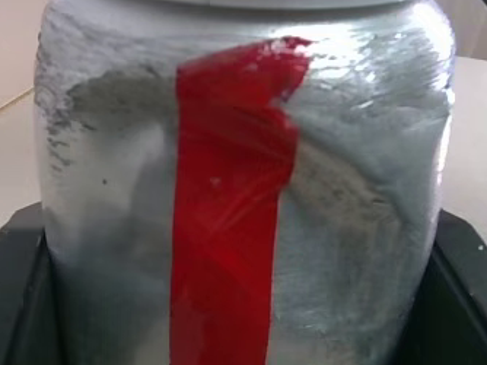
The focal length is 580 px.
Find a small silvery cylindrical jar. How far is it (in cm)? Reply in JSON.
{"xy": [242, 88], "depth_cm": 5.6}
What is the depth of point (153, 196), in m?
0.06
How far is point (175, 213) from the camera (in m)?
0.06
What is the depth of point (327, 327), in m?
0.07
